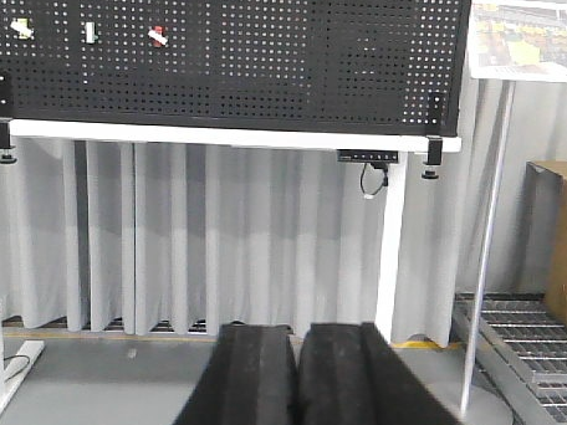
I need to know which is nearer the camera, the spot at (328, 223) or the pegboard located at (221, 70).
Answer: pegboard located at (221, 70)
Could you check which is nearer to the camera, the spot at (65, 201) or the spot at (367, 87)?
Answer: spot at (367, 87)
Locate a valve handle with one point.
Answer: no valve handle in view
